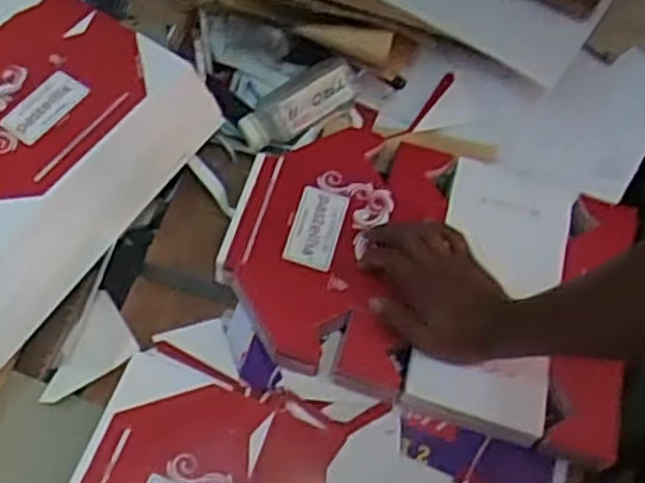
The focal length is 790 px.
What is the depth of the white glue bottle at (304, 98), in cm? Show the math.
Endpoints: (245, 142), (352, 69)
Real span ≈ 14.1 cm
Span in the image = √((352 − 245)² + (142 − 69)²) = 130 px
Distance from the camera = focal length × real span ÷ span in the image = 790 × 14.1 ÷ 130 = 85.7 cm
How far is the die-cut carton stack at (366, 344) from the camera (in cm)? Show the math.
Endpoints: (221, 248), (622, 375)
Real span ≈ 42.5 cm
Span in the image = √((622 − 221)² + (375 − 248)²) = 421 px
Distance from the camera = focal length × real span ÷ span in the image = 790 × 42.5 ÷ 421 = 79.8 cm
